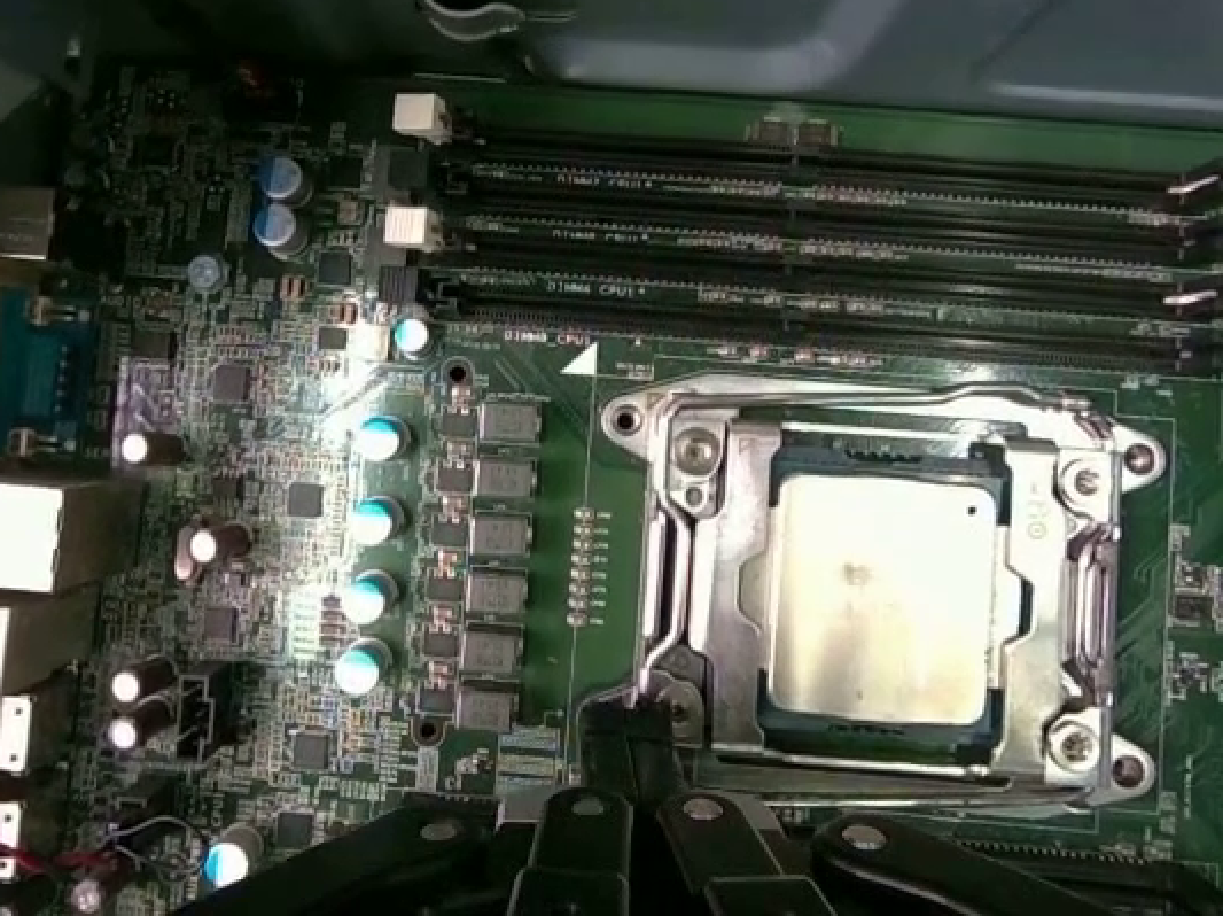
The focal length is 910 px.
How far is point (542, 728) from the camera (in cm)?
16.6
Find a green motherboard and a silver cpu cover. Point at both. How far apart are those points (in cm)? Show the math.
Green motherboard: at (260, 363), depth ≈ 17.3 cm
Silver cpu cover: at (882, 561), depth ≈ 15.9 cm
Difference in the image plane ≈ 11.8 cm
Depth difference = 17.3 − 15.9 = 1.4 cm
Distance = √(difference in the image plane² + depth difference²) = √(11.8² + 1.4²) = 11.9 cm
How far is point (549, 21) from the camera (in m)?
0.161
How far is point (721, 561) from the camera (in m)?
0.161
